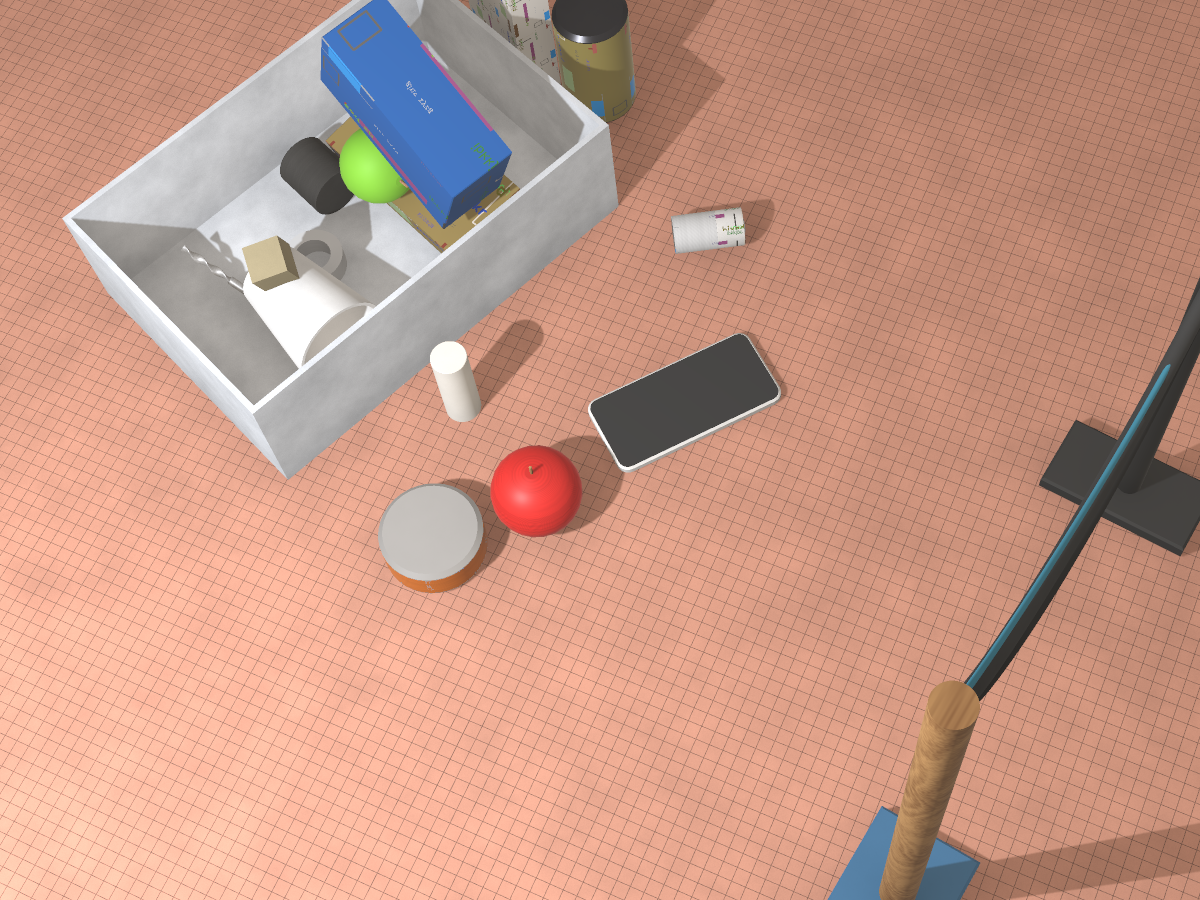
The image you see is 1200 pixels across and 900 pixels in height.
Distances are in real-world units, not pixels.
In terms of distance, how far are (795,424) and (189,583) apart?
514mm

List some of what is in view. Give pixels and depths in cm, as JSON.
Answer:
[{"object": "cube", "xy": [270, 263], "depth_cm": 149.3}, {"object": "can", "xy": [433, 538], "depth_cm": 145.5}]

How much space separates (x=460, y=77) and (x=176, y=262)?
31.3 cm

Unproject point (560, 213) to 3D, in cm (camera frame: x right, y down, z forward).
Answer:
(-3.4, -20.2, 155.7)

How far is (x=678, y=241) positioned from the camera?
1572 millimetres

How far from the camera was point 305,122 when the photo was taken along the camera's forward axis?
1.655m

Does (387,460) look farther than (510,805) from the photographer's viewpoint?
Yes

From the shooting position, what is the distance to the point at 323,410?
58.82 inches

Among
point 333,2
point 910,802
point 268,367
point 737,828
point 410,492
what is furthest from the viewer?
point 333,2

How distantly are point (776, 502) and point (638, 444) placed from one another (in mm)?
123

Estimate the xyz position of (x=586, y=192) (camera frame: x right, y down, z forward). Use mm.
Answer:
(-12, -221, 1565)

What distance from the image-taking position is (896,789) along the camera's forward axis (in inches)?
54.03

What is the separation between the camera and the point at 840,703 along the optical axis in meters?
1.405

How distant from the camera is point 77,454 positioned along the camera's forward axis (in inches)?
61.21

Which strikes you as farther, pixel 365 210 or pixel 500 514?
pixel 365 210

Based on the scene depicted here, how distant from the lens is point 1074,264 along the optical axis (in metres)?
1.561

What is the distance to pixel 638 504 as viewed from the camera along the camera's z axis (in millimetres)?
1493

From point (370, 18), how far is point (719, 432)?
0.437 metres
